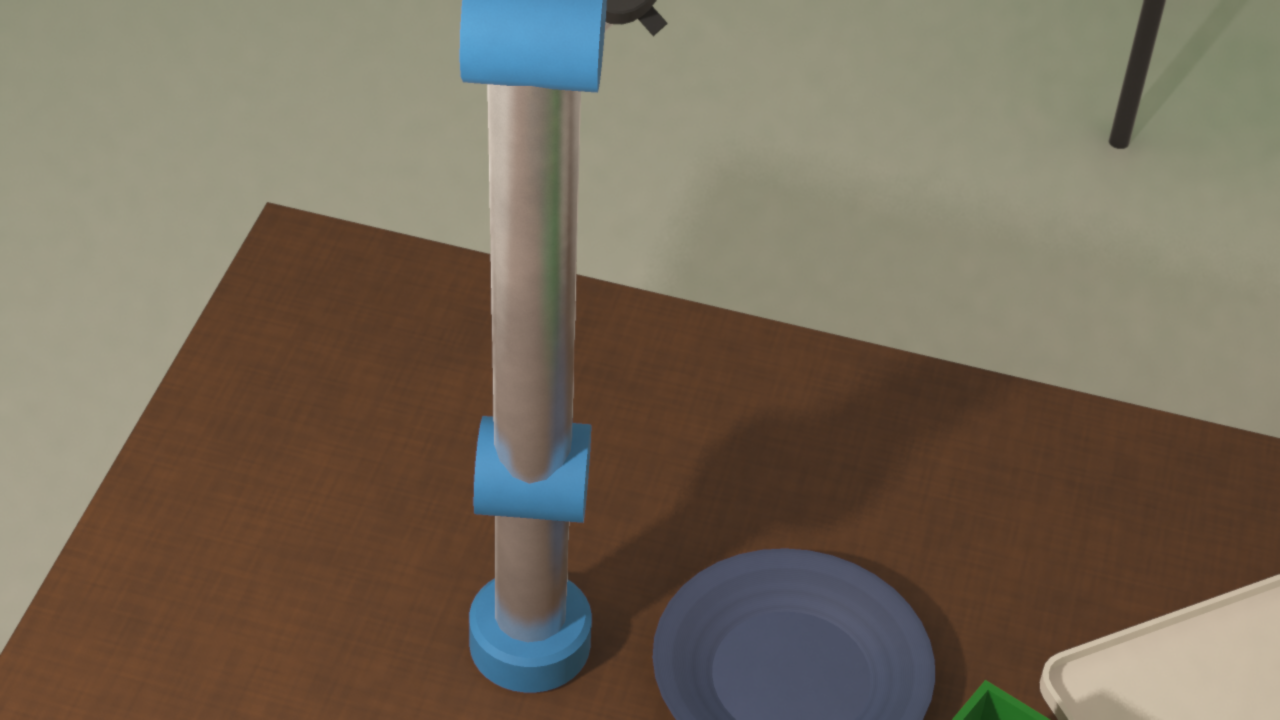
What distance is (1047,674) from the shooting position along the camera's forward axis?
1.509 m

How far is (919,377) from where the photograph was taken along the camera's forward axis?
1.700m

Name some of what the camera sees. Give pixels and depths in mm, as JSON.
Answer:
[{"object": "plate", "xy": [792, 643], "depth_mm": 1527}]

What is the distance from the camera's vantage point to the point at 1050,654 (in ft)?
5.037

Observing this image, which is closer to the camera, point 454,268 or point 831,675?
point 831,675

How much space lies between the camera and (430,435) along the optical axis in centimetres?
164.1

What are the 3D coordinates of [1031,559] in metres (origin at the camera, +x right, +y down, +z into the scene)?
(0.262, 0.134, 1.589)

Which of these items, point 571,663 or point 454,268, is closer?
point 571,663

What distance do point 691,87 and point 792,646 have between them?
1.794 meters

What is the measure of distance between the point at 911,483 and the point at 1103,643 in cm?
18.0

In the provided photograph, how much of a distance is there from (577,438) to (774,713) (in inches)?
9.53

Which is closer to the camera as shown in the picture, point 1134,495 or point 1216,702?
point 1216,702

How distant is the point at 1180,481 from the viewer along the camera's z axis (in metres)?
1.643

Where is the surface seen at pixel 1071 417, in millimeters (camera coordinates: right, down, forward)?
(305, 41, 1680)

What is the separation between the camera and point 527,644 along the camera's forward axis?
4.852ft

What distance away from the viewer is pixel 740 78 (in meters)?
3.249

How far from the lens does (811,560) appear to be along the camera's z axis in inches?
61.22

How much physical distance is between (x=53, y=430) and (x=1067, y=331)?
48.44 inches
